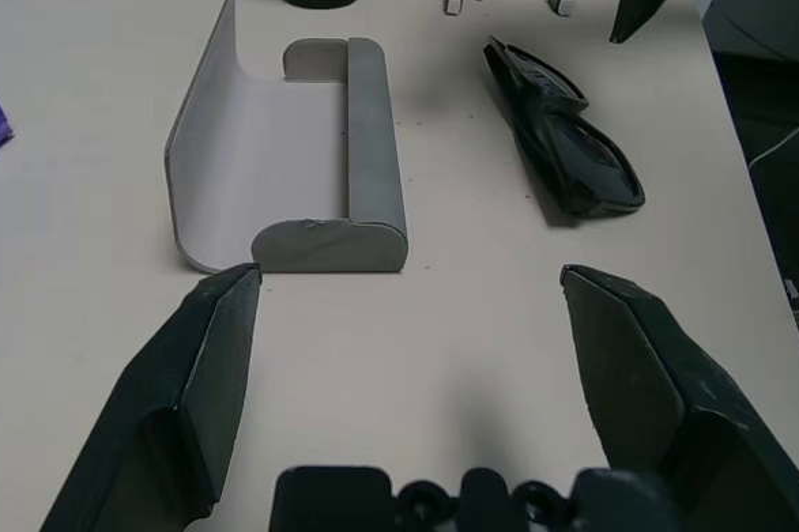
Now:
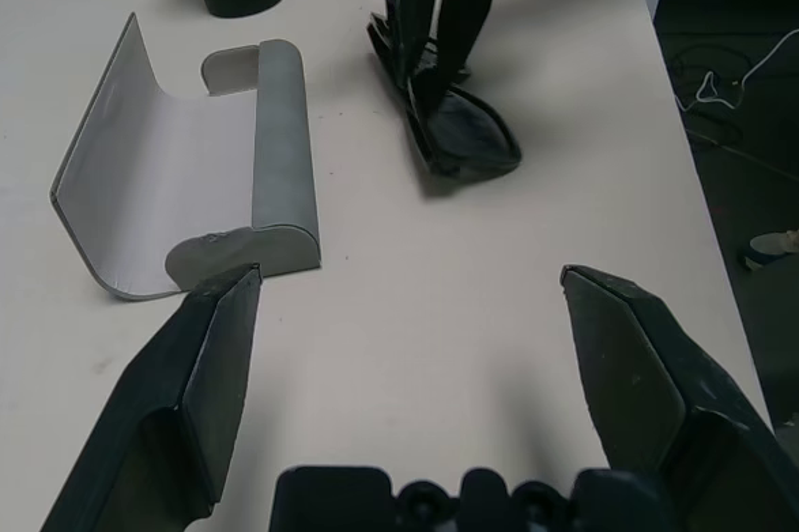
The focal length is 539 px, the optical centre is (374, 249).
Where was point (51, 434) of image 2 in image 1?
hidden
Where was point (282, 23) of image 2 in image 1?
[358, 22]
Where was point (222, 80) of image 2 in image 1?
[301, 68]
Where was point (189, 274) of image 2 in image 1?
[274, 257]
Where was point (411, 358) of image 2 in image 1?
[497, 377]
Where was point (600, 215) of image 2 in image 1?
[681, 267]
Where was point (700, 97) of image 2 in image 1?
hidden
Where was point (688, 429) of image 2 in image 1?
on the gripper
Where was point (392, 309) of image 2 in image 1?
[477, 325]
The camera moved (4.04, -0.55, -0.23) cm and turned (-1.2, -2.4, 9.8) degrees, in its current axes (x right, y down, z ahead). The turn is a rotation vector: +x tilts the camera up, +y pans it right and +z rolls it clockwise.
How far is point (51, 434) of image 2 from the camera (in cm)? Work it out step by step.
Same point in image 1: hidden, so can't triangulate
Depth ≈ 16.8 cm
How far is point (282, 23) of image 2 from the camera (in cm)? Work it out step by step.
Same point in image 1: (358, 22)
Lens distortion: small
Without the rotation = (358, 22) rotated by (1.2, 2.4, -9.8) degrees = (341, 13)
Parallax in x = 341 - 282 = 59 px
Pixels from centre = 341 - 374 = -33 px
Depth = (focal length * move right - pixels from centre * move ahead) / parallax = (539 * 4.04 - (-33) * (-0.23)) / 59 = (2177.56 - 7.59) / 59 = 2169.97 / 59 = 36.8 cm
